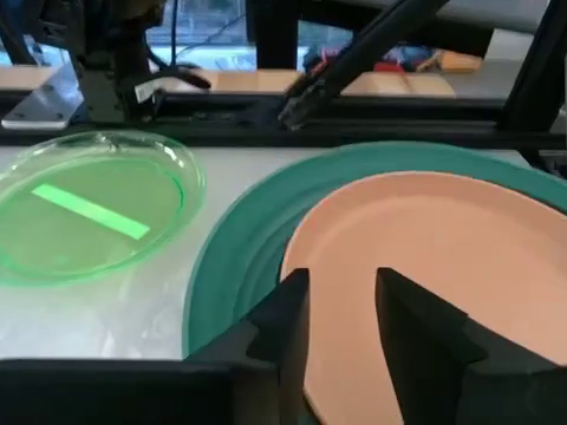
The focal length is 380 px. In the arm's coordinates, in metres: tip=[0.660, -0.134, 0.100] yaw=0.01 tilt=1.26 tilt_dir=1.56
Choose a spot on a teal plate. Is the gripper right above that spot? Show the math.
Teal plate: at (241, 253)
Where the gripper would land: (319, 406)
Error right in the picture ≈ -0.038 m
Error up in the picture ≈ 0.065 m
Picture right, in the arm's axes = (cos(yaw), sin(yaw)) = (cos(0.01), sin(0.01)) = (1.000, 0.010)
Picture up, in the arm's axes = (-sin(yaw), cos(yaw)) = (-0.010, 1.000)
Move = error right · picture right + error up · picture up = -0.038 · (1.000, 0.010) + 0.065 · (-0.010, 1.000) = (-0.039, 0.065) m
New position = tip + move = (0.660, -0.134) + (-0.039, 0.065) = (0.621, -0.069) m
Length of the move = √((-0.039)² + 0.065²) = 0.076 m
Lined up (within 0.02 m)? 0.076 ≥ 0.02, so no
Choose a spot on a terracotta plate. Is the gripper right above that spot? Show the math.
Terracotta plate: at (480, 260)
Where the gripper would land: (319, 406)
Error right in the picture ≈ 0.095 m
Error up in the picture ≈ 0.084 m
Picture right, in the arm's axes = (cos(yaw), sin(yaw)) = (cos(0.01), sin(0.01)) = (1.000, 0.010)
Picture up, in the arm's axes = (-sin(yaw), cos(yaw)) = (-0.010, 1.000)
Move = error right · picture right + error up · picture up = 0.095 · (1.000, 0.010) + 0.084 · (-0.010, 1.000) = (0.094, 0.085) m
New position = tip + move = (0.660, -0.134) + (0.094, 0.085) = (0.754, -0.049) m
Length of the move = √(0.094² + 0.085²) = 0.127 m
Lined up (within 0.02 m)? 0.127 ≥ 0.02, so no
